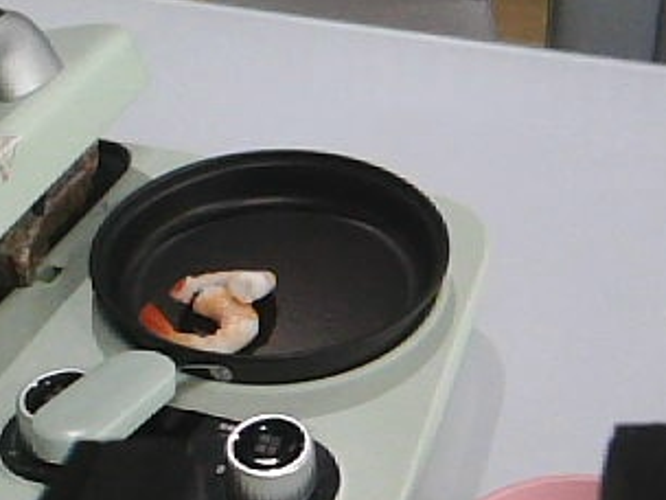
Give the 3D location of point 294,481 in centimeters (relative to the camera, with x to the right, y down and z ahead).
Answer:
(-1.4, 8.2, 38.9)

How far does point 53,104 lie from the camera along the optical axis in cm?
49.4

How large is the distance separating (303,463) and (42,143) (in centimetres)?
19.5

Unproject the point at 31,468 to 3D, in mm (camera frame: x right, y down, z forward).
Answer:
(-112, 81, 413)

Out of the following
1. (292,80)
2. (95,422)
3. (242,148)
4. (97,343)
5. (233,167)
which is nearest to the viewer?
(95,422)

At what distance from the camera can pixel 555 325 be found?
0.575 m

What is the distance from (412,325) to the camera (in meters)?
0.472

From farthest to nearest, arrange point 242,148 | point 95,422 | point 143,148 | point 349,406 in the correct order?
point 242,148 > point 143,148 > point 349,406 > point 95,422

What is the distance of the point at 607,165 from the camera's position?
0.707 m

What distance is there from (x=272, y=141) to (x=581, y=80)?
0.249 meters

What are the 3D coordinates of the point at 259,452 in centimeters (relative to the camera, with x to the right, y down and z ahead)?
(-2.6, 7.3, 39.4)

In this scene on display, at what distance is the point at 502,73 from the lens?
81.7cm

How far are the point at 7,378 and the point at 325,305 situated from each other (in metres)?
0.140

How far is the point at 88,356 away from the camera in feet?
1.532

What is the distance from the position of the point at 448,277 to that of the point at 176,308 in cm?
12.7

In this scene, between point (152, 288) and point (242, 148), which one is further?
point (242, 148)

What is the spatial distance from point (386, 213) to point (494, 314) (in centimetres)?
8.9

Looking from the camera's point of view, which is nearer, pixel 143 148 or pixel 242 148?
pixel 143 148

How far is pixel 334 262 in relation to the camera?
1.730 ft

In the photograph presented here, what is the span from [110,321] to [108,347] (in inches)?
0.66

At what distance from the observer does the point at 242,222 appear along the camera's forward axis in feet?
1.819

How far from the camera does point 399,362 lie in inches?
18.07

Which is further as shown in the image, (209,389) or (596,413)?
(596,413)
